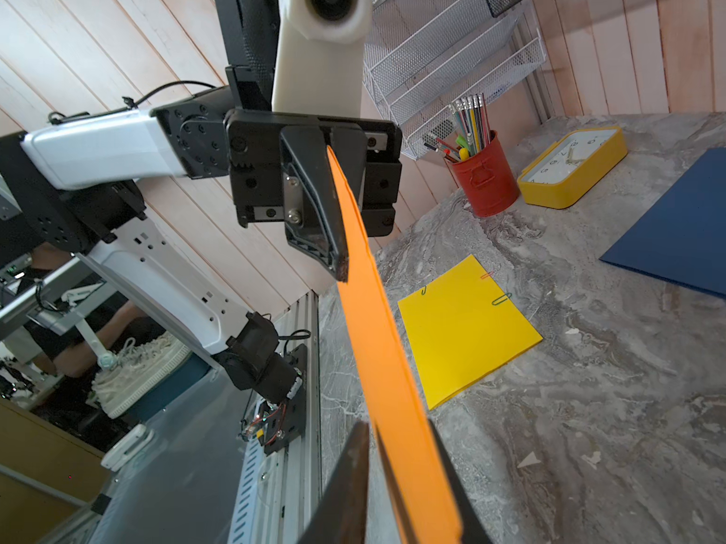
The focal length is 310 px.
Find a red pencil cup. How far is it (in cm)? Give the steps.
Position in the image: (483, 173)
Edge pixels: (475, 154), (503, 209)
Size in the image = √((503 - 475)² + (209 - 154)²) = 62 px
Actual size ≈ 11.1 cm
Depth = focal length × actual size / size in the image = 310 × 11.1 / 62 = 55.5 cm
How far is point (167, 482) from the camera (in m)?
0.570
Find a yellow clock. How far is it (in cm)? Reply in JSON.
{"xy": [576, 161], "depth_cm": 48.4}
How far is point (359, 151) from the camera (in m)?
0.158
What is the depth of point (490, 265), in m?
0.490
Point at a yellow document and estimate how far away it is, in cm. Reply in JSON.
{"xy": [470, 330], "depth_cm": 41.8}
